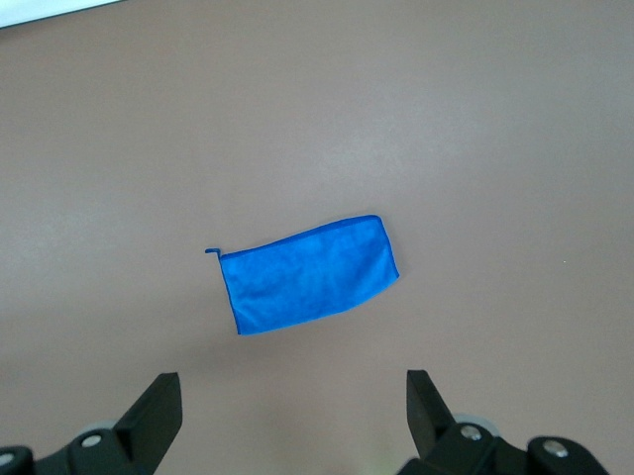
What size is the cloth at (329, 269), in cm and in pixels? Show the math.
Physical span ~ 28.9 cm
Edges: (228, 292), (393, 256)
Apparent span = sqrt((393 - 228)**2 + (292 - 256)**2) = 169 px
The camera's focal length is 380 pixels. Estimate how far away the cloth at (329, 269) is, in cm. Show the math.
Depth = focal length * physical span / apparent span = 380 * 28.9 / 169 = 65.0 cm
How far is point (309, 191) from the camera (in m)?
0.647
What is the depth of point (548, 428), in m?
0.678
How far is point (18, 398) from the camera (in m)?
0.689
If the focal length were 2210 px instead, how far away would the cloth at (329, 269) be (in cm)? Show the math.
Depth = focal length * physical span / apparent span = 2210 * 28.9 / 169 = 377.9 cm
